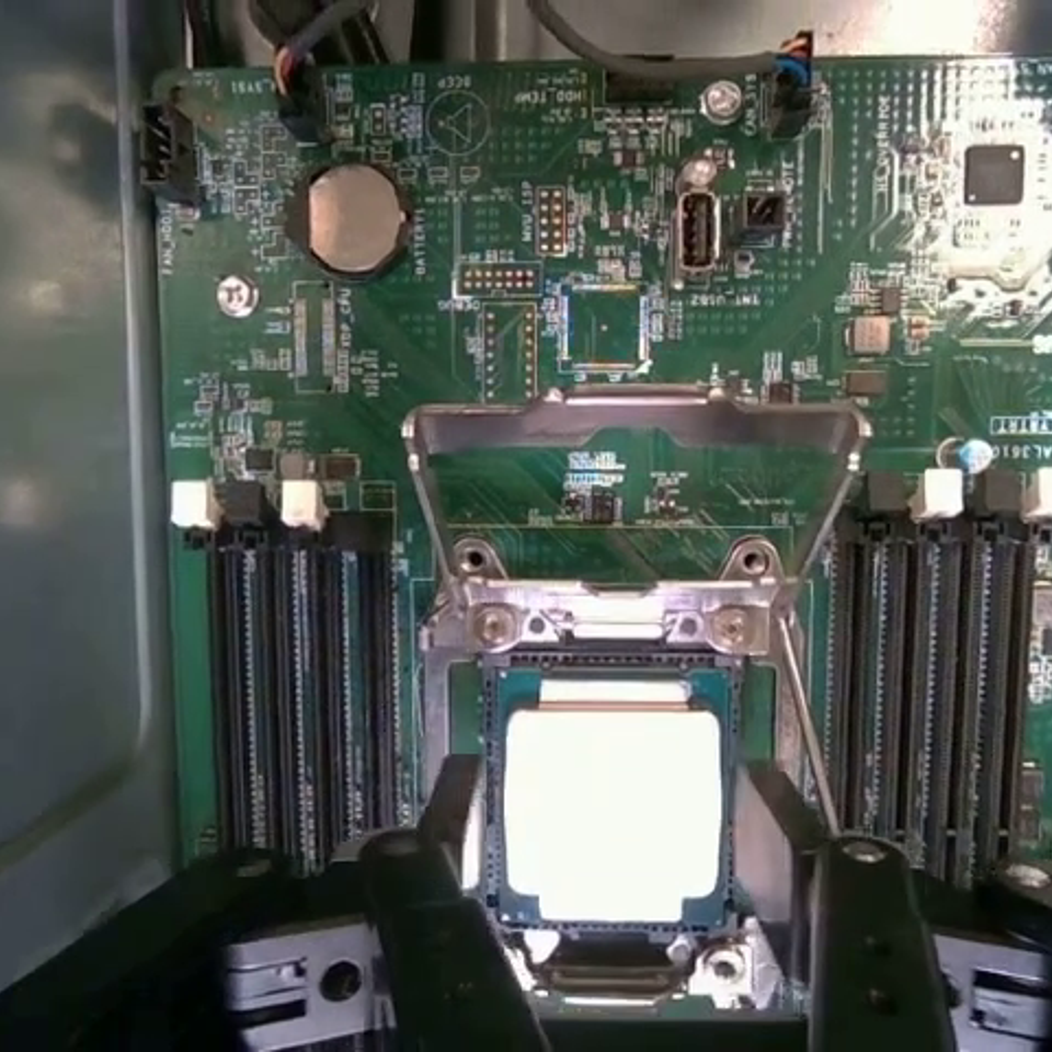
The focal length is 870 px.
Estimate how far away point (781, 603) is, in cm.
16.8
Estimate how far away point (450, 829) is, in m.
0.116
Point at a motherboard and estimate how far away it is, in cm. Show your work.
Position in the image: (858, 349)
Opposite edges: (692, 85), (701, 931)
Apparent size = √((701 - 692)² + (931 - 85)²) = 846 px
Physical size ≈ 16.5 cm
Distance from the camera = focal length · physical size / apparent size = 870 · 16.5 / 846 = 17.0 cm
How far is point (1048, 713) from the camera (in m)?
0.171
